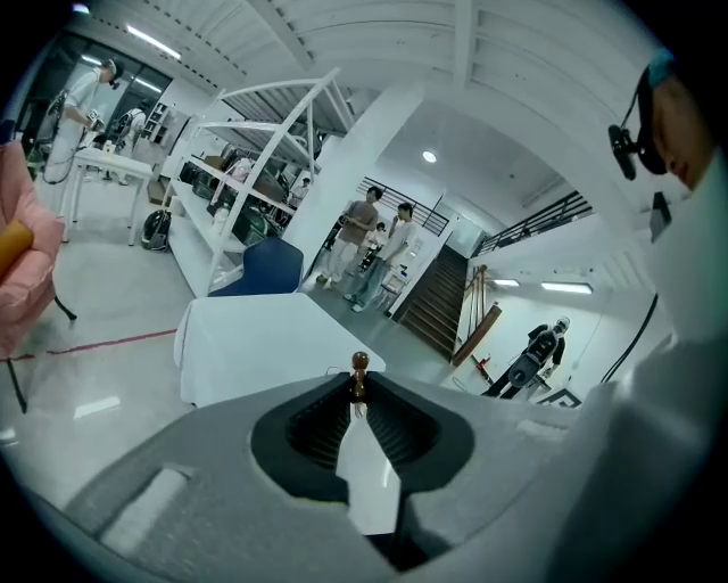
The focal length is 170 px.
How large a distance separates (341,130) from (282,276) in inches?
52.73

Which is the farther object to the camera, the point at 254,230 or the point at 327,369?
the point at 254,230

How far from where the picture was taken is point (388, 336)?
2.330m

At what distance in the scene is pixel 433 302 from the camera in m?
3.440

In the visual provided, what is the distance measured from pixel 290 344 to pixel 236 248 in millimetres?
915

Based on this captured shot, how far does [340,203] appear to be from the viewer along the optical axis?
1285 millimetres

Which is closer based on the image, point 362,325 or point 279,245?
point 279,245

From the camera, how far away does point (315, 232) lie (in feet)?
4.228

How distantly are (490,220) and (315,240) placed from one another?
21.330 feet

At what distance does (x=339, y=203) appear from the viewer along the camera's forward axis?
50.43 inches

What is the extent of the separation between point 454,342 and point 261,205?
3.578 metres

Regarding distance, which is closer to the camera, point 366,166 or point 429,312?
point 366,166

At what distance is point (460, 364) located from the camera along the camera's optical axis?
2629mm

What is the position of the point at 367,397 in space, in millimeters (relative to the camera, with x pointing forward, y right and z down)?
(98, 2, 71)

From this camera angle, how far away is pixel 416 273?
2855 millimetres

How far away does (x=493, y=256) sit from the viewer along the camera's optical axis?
3506 millimetres

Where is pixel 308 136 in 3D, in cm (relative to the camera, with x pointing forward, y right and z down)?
(90.2, -37.2, -101.8)

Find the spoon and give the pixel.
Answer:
[360,367]
